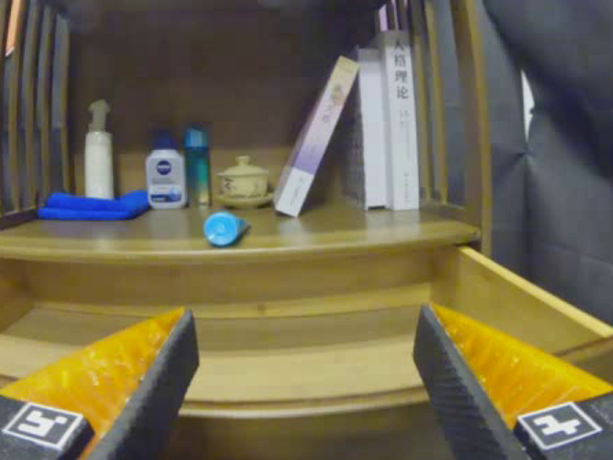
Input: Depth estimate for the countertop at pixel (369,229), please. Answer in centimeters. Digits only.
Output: 48.1
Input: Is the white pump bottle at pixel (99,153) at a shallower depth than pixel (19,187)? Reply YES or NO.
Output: NO
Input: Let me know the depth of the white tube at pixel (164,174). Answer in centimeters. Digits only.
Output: 67.6
